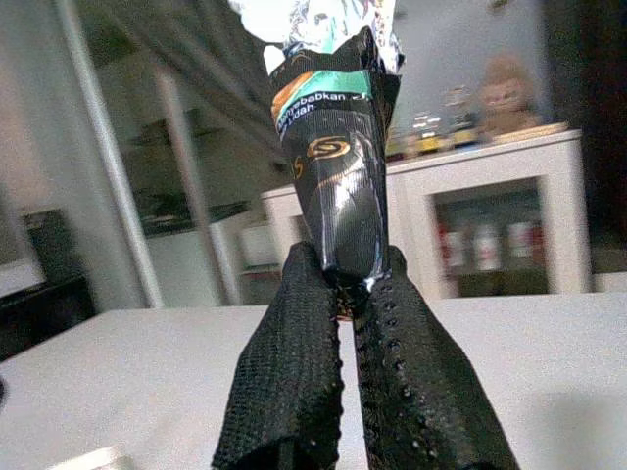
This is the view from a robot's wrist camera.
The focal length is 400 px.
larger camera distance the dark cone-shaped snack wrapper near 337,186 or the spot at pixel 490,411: dark cone-shaped snack wrapper near 337,186
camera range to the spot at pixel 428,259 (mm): 961
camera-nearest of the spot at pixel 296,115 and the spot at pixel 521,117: spot at pixel 296,115
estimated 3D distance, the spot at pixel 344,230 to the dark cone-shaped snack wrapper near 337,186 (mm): 14
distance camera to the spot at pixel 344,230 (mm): 93
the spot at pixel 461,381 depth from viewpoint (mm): 62
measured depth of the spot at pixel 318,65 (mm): 124
